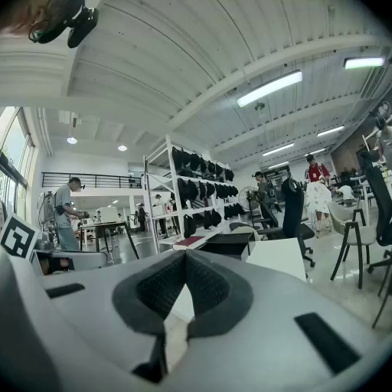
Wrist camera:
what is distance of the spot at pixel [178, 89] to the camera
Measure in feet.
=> It's about 4.7 feet away.
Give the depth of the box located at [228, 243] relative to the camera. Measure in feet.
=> About 1.8 feet from the camera.
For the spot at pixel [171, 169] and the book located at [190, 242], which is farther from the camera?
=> The spot at pixel [171, 169] is farther.
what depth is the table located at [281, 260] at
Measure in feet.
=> Somewhere near 1.2 feet.
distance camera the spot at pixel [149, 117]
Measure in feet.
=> The spot at pixel [149, 117] sits about 5.9 feet away.
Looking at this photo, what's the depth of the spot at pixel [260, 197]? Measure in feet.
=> Its depth is about 5.1 feet.
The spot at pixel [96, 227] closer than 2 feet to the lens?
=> no
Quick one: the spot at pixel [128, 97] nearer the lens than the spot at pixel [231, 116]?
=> yes
